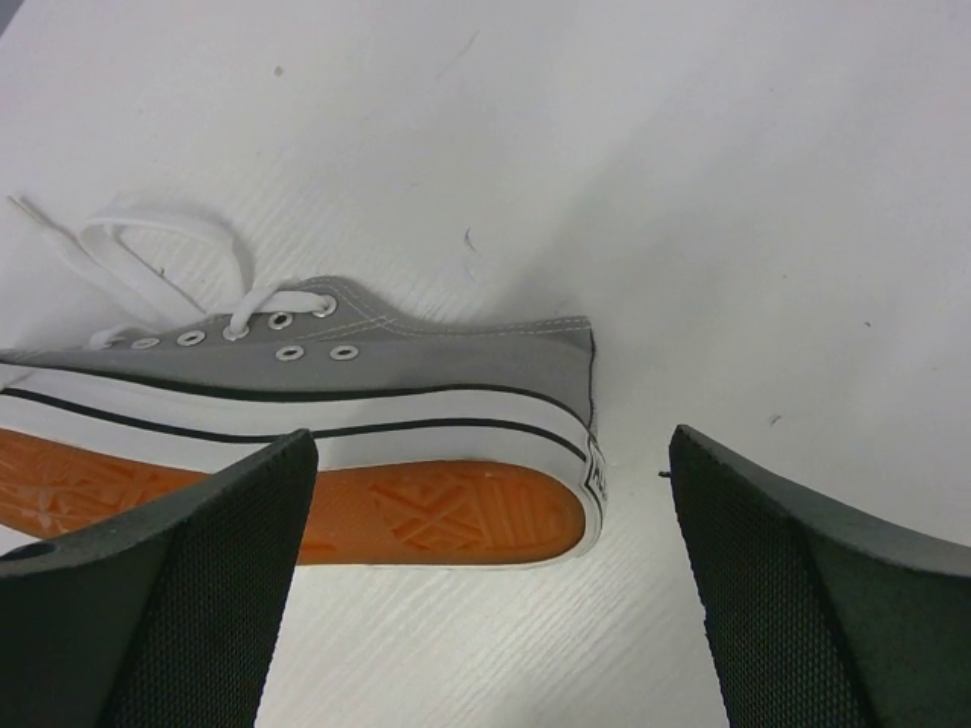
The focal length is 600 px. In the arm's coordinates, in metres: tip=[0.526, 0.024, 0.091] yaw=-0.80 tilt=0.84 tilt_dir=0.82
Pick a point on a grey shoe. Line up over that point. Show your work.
Grey shoe: pixel (381, 366)
Where the gripper would land: (489, 435)
Error right in the picture ≈ -0.036 m
Error up in the picture ≈ 0.018 m
Picture right, in the arm's axes = (cos(yaw), sin(yaw)) = (cos(-0.80), sin(-0.80)) = (0.697, -0.717)
Picture up, in the arm's axes = (-sin(yaw), cos(yaw)) = (0.717, 0.697)
Move = error right · picture right + error up · picture up = -0.036 · (0.697, -0.717) + 0.018 · (0.717, 0.697) = (-0.012, 0.038) m
Target = tip + move = (0.526, 0.024) + (-0.012, 0.038) = (0.514, 0.062) m
Distance to move = √((-0.012)² + 0.038²) = 0.040 m
Already lined up (within 0.02 m)? 0.040 ≥ 0.02, so no
